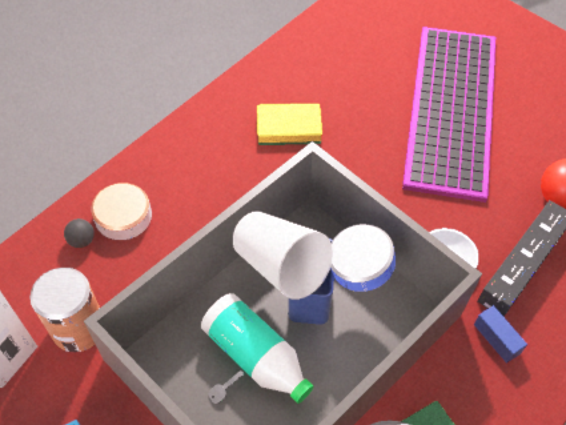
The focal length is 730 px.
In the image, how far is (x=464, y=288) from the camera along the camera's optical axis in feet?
2.983

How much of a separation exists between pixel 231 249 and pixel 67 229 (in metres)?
0.238

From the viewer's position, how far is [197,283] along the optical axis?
3.345ft

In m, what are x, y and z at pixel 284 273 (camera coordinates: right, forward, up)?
(0.002, 0.955, -0.081)

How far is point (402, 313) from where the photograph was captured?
1.018 metres

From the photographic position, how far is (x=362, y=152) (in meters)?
1.183

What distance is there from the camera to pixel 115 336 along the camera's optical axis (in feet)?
3.070

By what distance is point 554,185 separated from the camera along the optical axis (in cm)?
108.4

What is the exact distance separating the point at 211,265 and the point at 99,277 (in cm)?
16.8

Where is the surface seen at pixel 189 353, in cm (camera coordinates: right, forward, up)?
(-12.7, 97.9, -19.2)

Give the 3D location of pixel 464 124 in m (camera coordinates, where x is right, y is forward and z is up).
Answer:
(0.296, 1.201, 0.142)

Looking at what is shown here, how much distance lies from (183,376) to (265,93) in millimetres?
521

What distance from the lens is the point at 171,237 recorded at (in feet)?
3.566

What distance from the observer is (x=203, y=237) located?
0.948 m

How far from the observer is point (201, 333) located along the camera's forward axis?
99.6 cm
